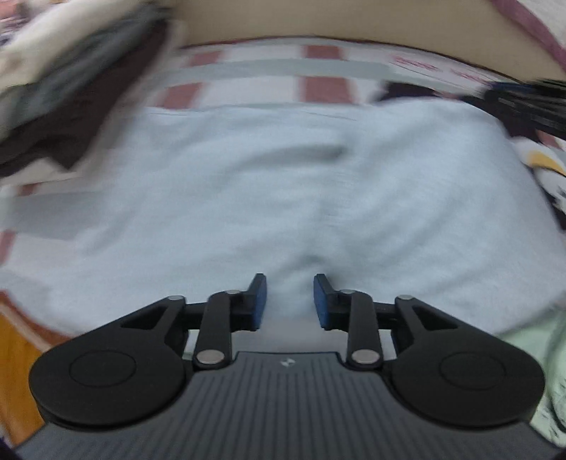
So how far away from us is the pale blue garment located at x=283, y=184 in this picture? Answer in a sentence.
From the viewpoint of this photo, the pale blue garment located at x=283, y=184 is 8.6 inches away.

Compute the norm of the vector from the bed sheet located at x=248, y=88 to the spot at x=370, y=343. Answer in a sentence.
The bed sheet located at x=248, y=88 and the spot at x=370, y=343 sit about 13.3 inches from each other.

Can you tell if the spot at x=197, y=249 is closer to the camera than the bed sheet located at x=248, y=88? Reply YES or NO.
YES

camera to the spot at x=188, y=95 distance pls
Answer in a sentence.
The camera sees the spot at x=188, y=95 at a depth of 12.7 inches.

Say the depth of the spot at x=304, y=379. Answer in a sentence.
Along the camera's viewing axis, the spot at x=304, y=379 is 2.2 inches out.

